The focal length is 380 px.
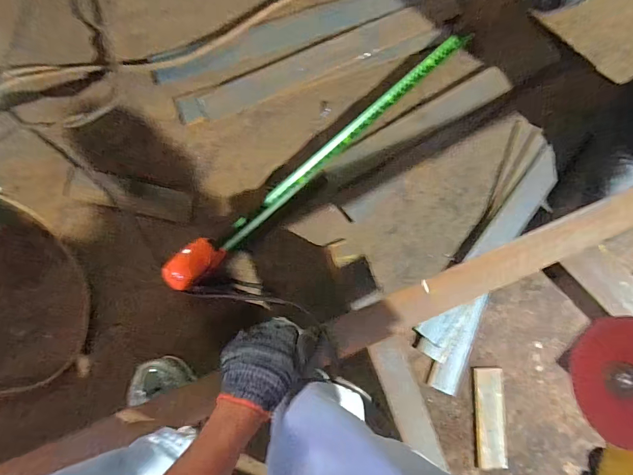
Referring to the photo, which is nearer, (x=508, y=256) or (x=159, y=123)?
(x=508, y=256)

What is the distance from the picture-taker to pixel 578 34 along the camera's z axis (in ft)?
2.528

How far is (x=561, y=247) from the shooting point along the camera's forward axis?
507mm

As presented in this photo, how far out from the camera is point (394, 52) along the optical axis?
25.81 inches

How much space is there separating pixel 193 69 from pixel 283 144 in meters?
0.192

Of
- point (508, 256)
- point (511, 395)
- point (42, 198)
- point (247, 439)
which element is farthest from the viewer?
point (511, 395)

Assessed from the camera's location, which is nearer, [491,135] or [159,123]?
[159,123]

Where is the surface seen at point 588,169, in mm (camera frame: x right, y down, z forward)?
(490, -121, 688)

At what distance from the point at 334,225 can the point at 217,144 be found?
0.757 feet

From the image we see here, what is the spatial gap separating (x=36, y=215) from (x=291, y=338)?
43.5 centimetres

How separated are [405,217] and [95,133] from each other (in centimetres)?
50.8

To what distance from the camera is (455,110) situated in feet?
2.177

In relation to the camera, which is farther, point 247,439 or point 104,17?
point 104,17

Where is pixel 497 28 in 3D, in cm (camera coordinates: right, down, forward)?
(33.4, -38.5, 70.6)

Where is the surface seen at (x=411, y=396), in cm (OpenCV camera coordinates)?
(13.0, 21.8, 52.4)

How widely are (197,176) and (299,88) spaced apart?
224 millimetres

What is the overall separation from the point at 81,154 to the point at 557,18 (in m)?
0.925

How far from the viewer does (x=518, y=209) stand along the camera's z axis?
655 millimetres

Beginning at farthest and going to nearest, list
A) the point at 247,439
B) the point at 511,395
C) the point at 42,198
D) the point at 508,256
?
1. the point at 511,395
2. the point at 42,198
3. the point at 508,256
4. the point at 247,439

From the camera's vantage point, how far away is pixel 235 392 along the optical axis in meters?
0.427

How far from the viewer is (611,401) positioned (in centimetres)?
31.8

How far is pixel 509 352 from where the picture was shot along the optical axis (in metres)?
0.647

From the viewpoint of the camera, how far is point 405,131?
649 millimetres
